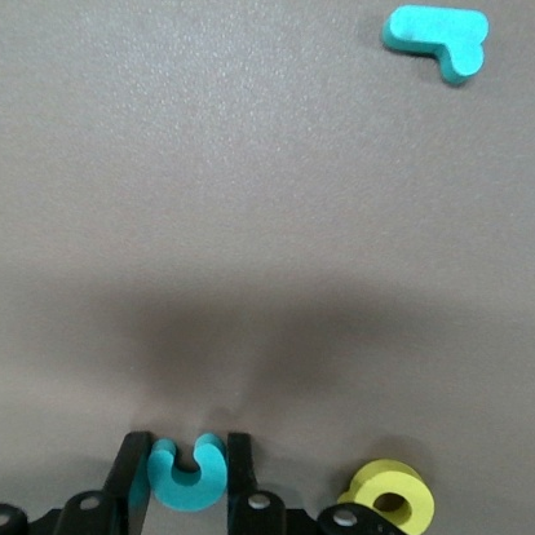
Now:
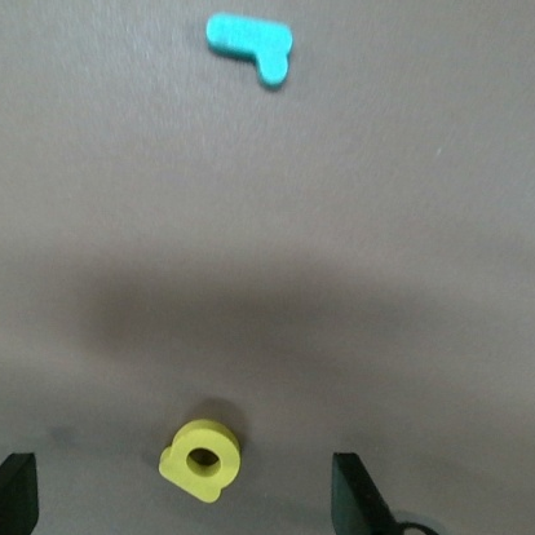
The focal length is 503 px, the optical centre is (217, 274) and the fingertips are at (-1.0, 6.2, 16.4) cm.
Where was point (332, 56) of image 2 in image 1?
[528, 42]
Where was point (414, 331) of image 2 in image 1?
out of view
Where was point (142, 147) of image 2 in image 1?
[312, 160]
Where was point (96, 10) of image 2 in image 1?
[260, 17]
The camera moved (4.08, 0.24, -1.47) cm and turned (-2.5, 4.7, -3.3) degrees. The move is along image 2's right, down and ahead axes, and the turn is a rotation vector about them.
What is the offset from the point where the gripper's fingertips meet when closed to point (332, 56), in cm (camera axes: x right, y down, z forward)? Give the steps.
In image 1: (528, 42)
Lens distortion: small
Corrected for the turn = (528, 42) rotated by (2.5, -4.7, 3.3) degrees = (492, 43)
Shift in x = 492 − 332 = 160 px
Pixels from centre = 492 − 217 = 275 px
Depth = (focal length × move right − pixels from centre × move ahead) ÷ shift = (503 × 4.08 − 275 × (-1.47)) ÷ 160 = (2052.24 − (-404.25)) ÷ 160 = 2456.49 ÷ 160 = 15.4 cm
Right of the camera = (x − centre x) × depth ÷ focal length = (332 − 217) × 15.4 ÷ 503 = 3.5 cm
Down from the camera = (y − centre y) × depth ÷ focal length = (56 − 274) × 15.4 ÷ 503 = -6.7 cm
Offset = (right, down, depth) − fingertips = (3.5, -6.7, 15.4) − (-1.0, 6.2, 16.4) = (4.5, -12.9, -1.0) cm
If I closed now, would that point be between the fingertips? no
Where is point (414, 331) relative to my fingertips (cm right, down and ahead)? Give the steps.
In image 1: out of view, so can't triangulate
Depth by eye ≈ 17.0 cm
Right of the camera = (x − centre x) × depth ÷ focal length = (414 − 217) × 17.0 ÷ 503 = 6.7 cm
Down from the camera = (y − centre y) × depth ÷ focal length = (331 − 274) × 17.0 ÷ 503 = 1.9 cm
Offset = (right, down, depth) − fingertips = (6.7, 1.9, 17.0) − (-1.0, 6.2, 16.4) = (7.7, -4.3, 0.6) cm
If I closed now, would that point be between the fingertips? no
